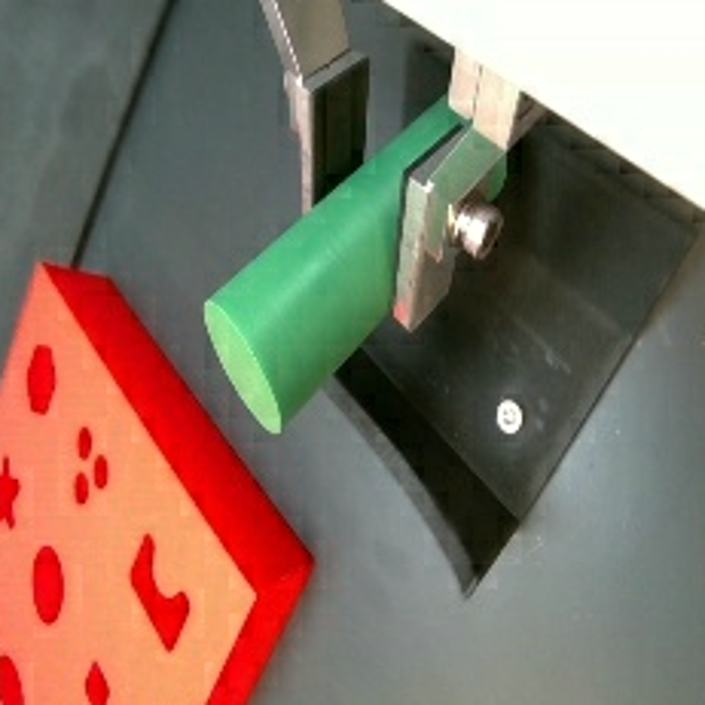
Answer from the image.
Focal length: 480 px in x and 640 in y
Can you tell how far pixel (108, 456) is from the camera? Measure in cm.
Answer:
26.4 centimeters.
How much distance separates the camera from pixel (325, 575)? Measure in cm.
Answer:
25.2 centimeters.
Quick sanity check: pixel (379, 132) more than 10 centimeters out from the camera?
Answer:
Yes.
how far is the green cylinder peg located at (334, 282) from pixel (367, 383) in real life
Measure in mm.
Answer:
79 millimeters.
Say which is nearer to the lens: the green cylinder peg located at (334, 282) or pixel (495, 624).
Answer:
The green cylinder peg located at (334, 282).
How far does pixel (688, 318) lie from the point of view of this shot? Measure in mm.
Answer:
180 millimeters.
